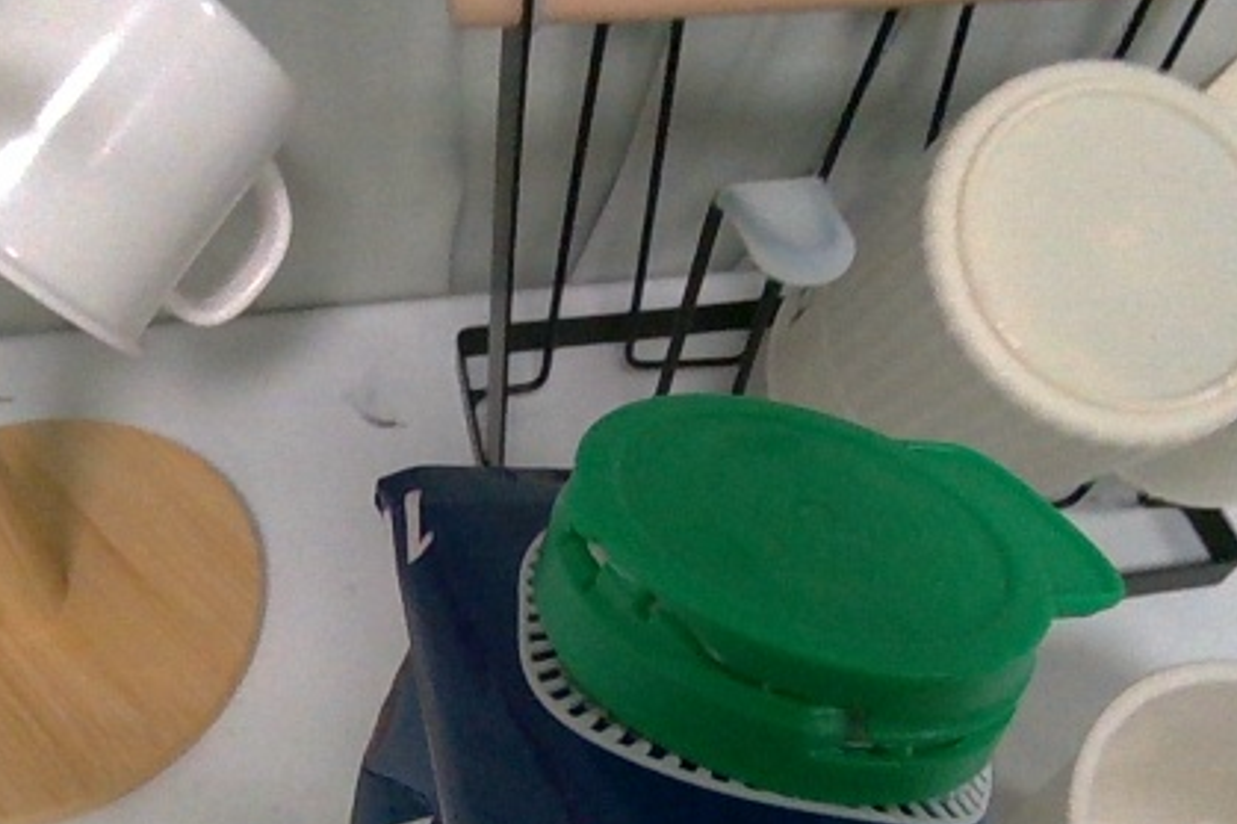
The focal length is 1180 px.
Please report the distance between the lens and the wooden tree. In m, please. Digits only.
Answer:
0.31
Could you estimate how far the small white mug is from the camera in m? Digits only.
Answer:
0.22
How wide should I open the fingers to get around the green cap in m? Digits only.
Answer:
0.03
